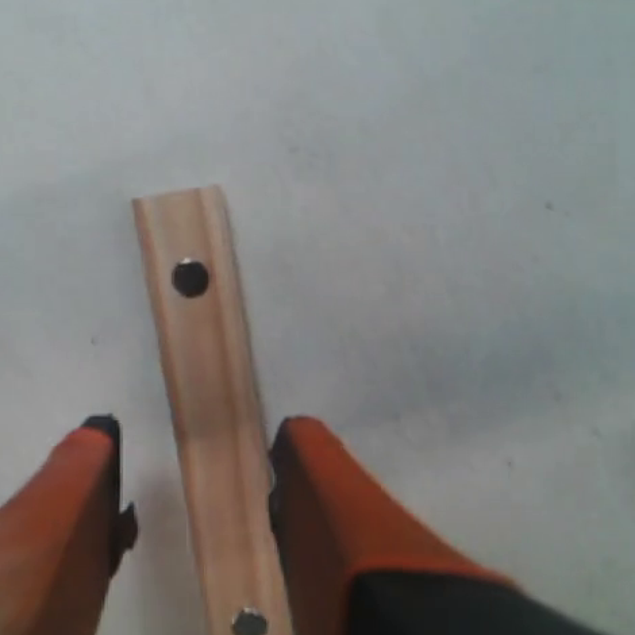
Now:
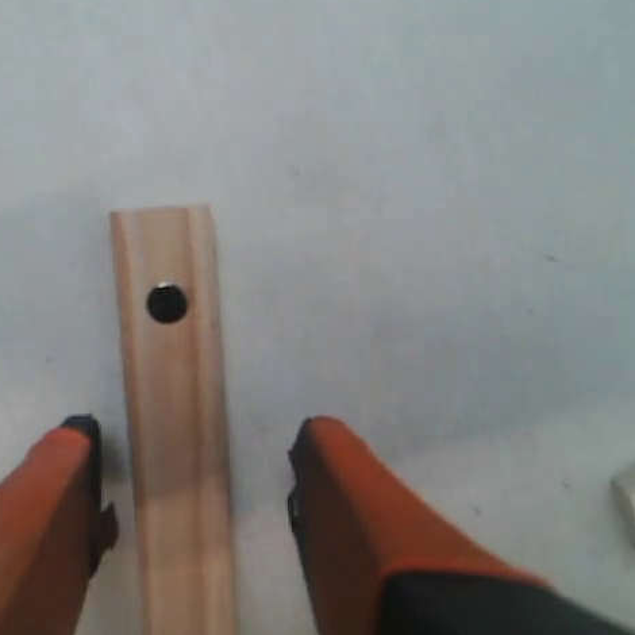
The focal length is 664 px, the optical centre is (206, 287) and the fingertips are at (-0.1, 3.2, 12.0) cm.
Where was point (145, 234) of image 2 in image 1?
[164, 217]
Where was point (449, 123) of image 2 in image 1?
[434, 91]
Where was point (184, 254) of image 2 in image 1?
[201, 233]
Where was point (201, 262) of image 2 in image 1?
[218, 240]
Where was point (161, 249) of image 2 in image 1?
[180, 230]
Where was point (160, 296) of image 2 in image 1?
[183, 272]
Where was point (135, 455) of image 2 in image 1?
[177, 423]
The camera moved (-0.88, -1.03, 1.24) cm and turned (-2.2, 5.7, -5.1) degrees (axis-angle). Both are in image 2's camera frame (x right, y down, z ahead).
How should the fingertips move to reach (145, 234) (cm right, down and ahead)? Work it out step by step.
Same point in image 1: (164, 217)
Lens distortion: small
With the camera's turn undone = (164, 217) rotated by (2.2, -5.7, 5.1) degrees = (104, 184)
Shift in y = 184 - 234 = -50 px
Pixels from centre = 184 - 287 = -103 px
Depth = (focal length * move down - pixels from centre * move ahead) / shift = (664 * (-1.03) - (-103) * 1.24) / (-50) = (-683.92 - (-127.72)) / (-50) = -556.2 / (-50) = 11.1 cm
Right of the camera = (x - centre x) * depth / focal length = (145 - 206) * 11.1 / 664 = -1.0 cm
Down from the camera = (y - centre y) * depth / focal length = (234 - 287) * 11.1 / 664 = -0.9 cm
From the fingertips = (right, down, depth) - fingertips = (-1.0, -0.9, 11.1) - (-0.1, 3.2, 12.0) = (-0.9, -4.1, -0.9) cm
Would the fingertips close on that exact spot? no
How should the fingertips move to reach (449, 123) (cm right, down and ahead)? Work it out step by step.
Same point in image 1: (434, 91)
Lens distortion: small
With the camera's turn undone = (434, 91) rotated by (2.2, -5.7, 5.1) degrees = (382, 87)
Shift in x = 382 - 449 = -67 px
Pixels from centre = 382 - 206 = 176 px
Depth = (focal length * move right - pixels from centre * move ahead) / shift = (664 * (-0.88) - 176 * 1.24) / (-67) = (-584.32 - 218.24) / (-67) = -802.56 / (-67) = 12.0 cm
Right of the camera = (x - centre x) * depth / focal length = (449 - 206) * 12.0 / 664 = 4.4 cm
Down from the camera = (y - centre y) * depth / focal length = (123 - 287) * 12.0 / 664 = -3.0 cm
From the fingertips = (right, down, depth) - fingertips = (4.4, -3.0, 12.0) - (-0.1, 3.2, 12.0) = (4.5, -6.2, 0.0) cm
Would the fingertips close on that exact spot? no
